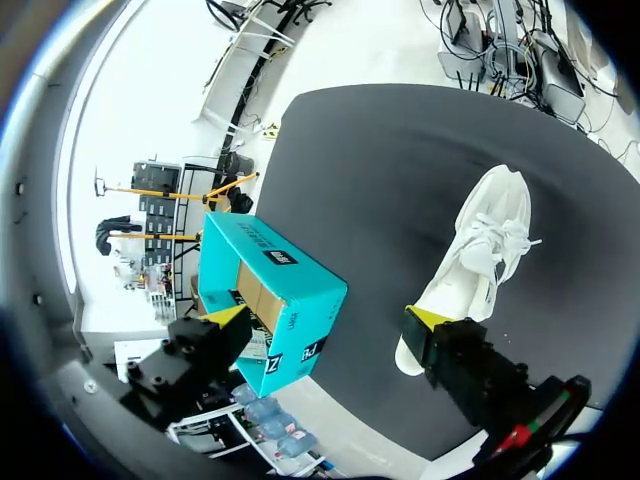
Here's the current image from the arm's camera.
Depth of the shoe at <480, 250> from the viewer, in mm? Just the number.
156
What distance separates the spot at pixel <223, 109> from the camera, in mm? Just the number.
2388
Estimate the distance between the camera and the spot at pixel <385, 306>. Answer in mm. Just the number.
341
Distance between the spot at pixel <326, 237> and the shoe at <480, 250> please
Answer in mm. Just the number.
312
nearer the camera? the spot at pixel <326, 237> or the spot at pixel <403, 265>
spot at pixel <403, 265>
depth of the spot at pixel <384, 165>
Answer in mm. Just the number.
348
